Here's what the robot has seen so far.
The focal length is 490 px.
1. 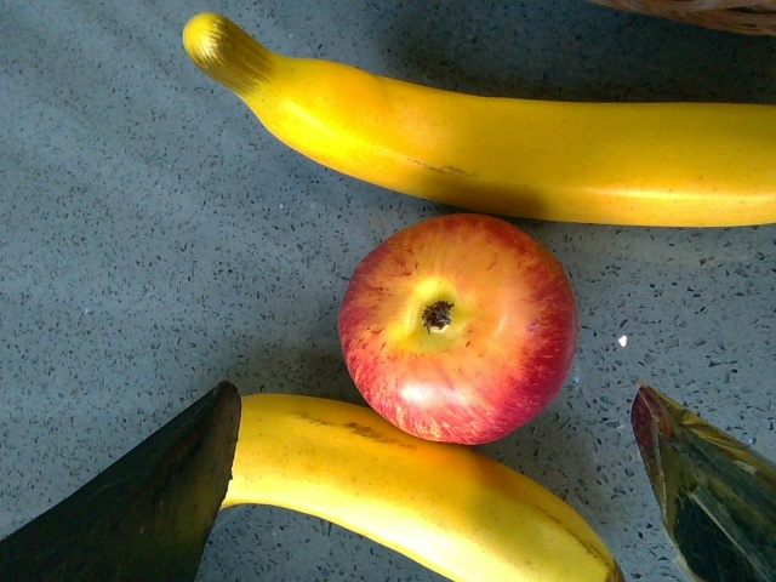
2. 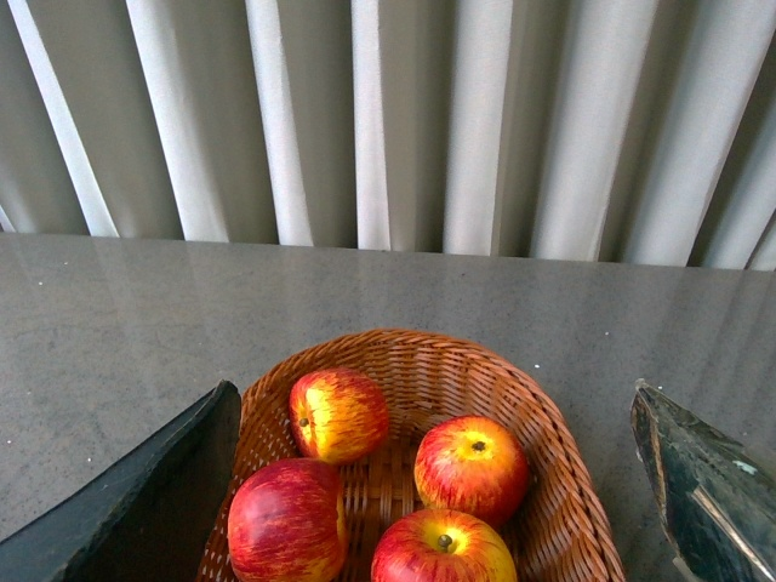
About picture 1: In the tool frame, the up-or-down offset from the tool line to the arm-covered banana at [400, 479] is 0.051 m down.
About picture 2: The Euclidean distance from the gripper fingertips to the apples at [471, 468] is 0.196 m.
